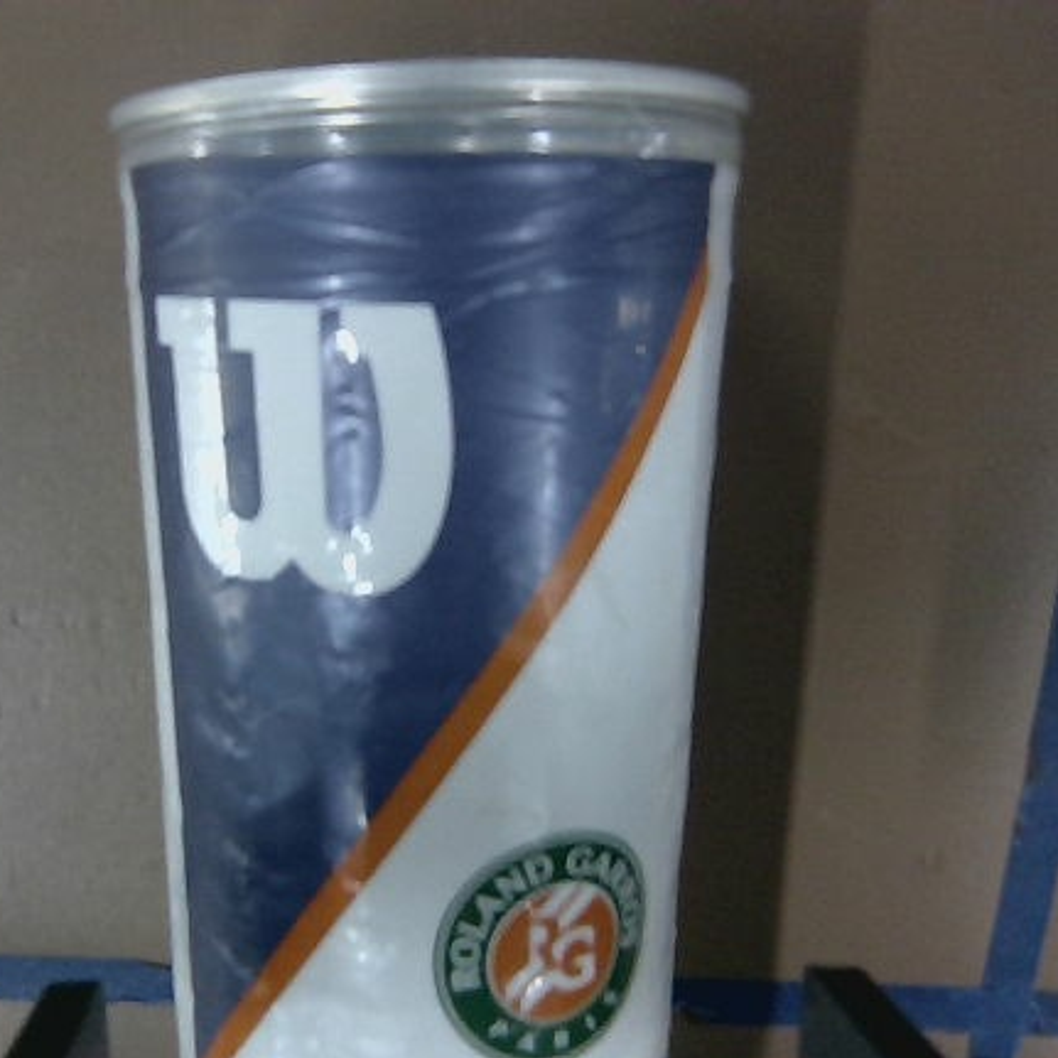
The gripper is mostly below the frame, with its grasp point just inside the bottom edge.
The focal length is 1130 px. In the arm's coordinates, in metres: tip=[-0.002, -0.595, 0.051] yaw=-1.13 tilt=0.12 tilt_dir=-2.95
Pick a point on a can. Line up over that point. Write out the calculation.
Can: at (430, 283)
Spot straight below the gripper: (447, 1008)
Gap right in the picture ≈ -0.003 m
Gap up in the picture ≈ 0.097 m
Picture right, in the arm's axes = (cos(yaw), sin(yaw)) = (cos(-1.13), sin(-1.13)) = (0.427, -0.904)
Picture up, in the arm's axes = (-sin(yaw), cos(yaw)) = (0.904, 0.427)
Move = gap right × picture right + gap up × picture up = -0.003 × (0.427, -0.904) + 0.097 × (0.904, 0.427) = (0.086, 0.044) m
Goal = tip + move = (-0.002, -0.595) + (0.086, 0.044) = (0.084, -0.551) m
Length of the move = √(0.086² + 0.044²) = 0.097 m
Lined up to begin with (within 0.02 m)? 0.097 ≥ 0.02, so no
